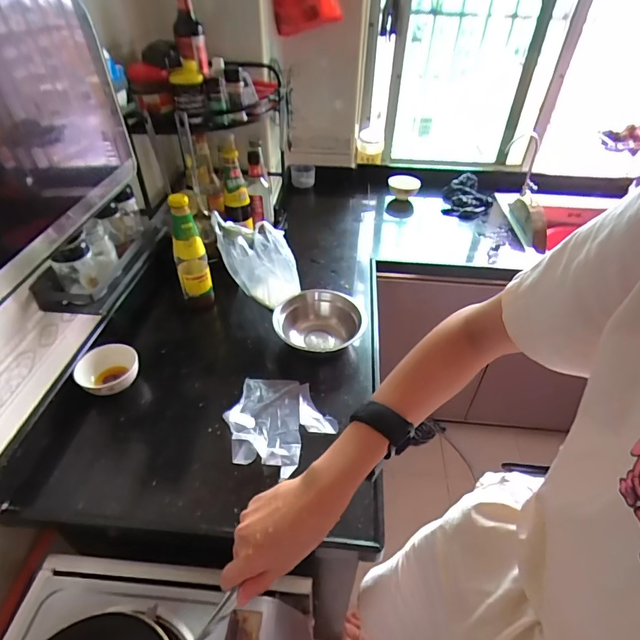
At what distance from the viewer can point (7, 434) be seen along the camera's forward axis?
0.62 meters

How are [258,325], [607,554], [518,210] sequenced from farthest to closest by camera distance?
[518,210] → [258,325] → [607,554]

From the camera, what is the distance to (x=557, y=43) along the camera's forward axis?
4.947ft

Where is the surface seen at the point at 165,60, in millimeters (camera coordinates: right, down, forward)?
(-319, -535, 842)

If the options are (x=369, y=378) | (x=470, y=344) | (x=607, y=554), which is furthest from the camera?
(x=369, y=378)

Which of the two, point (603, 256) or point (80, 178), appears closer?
point (603, 256)

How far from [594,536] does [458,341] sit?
199 mm

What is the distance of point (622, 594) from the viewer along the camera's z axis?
0.22m

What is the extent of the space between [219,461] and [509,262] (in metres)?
1.04

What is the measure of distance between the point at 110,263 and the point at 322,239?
663mm

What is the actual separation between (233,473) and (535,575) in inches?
19.33

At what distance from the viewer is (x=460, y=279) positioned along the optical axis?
47.76 inches

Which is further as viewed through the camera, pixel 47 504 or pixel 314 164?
pixel 314 164

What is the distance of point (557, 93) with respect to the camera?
4.884ft

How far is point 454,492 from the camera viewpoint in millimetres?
1469

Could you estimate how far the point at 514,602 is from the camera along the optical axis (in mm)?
324

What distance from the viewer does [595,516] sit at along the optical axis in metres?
0.23

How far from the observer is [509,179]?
5.131 feet

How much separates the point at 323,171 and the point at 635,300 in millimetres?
1553

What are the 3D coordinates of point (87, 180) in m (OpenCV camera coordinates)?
(-1.050, -0.630, 1.847)

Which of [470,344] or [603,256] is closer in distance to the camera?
[603,256]

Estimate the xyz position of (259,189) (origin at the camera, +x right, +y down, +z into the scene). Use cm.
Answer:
(-17.4, -37.2, 116.8)

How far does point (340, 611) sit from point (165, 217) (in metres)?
1.15
